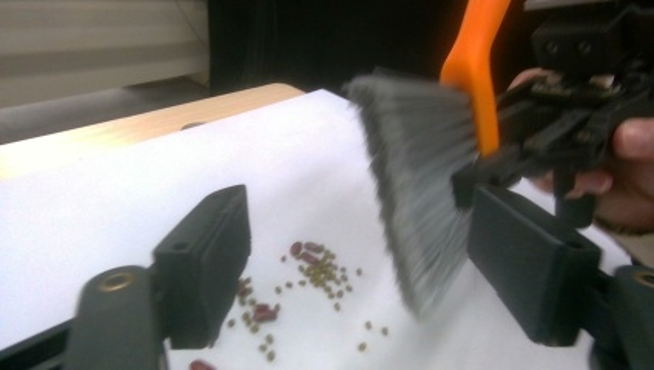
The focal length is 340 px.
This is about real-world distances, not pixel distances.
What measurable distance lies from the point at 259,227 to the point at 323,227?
2.33 inches

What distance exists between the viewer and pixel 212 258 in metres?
0.071

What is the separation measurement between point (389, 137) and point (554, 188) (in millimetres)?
129

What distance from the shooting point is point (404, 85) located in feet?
0.447

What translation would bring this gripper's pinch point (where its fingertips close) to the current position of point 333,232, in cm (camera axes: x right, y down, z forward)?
(-0.3, 3.7, 20.4)

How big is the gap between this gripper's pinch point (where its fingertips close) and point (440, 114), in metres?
0.071

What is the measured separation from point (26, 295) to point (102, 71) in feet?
4.465

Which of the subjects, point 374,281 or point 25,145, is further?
point 25,145

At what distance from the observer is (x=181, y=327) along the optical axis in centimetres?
6.9

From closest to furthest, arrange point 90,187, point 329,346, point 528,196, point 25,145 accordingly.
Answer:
point 329,346, point 90,187, point 25,145, point 528,196

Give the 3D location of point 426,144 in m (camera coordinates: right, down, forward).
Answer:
(0.045, -0.019, 0.151)

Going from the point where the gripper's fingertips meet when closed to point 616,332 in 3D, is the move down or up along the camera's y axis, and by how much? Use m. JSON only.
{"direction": "down", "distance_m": 0.019}

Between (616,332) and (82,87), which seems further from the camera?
(82,87)

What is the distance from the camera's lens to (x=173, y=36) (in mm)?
1411

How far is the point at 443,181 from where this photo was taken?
0.166 m

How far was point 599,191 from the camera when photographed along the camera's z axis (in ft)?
0.693

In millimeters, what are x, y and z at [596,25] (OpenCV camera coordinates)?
(141, -84, 174)

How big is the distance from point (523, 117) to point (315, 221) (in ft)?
0.635

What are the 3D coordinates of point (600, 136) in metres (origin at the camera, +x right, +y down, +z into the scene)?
(0.138, -0.025, 0.167)

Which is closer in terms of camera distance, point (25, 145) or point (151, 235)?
point (151, 235)

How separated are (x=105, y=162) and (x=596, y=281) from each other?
0.393 meters

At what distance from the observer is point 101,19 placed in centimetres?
120.1

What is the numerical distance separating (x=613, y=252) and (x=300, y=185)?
35.3 centimetres

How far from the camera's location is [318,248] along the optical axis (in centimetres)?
29.2

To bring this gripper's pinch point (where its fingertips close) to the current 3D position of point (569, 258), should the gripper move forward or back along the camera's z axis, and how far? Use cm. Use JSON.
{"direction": "back", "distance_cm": 4.8}

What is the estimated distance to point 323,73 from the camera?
3.934 ft

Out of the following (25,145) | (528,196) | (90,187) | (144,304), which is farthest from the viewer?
(528,196)
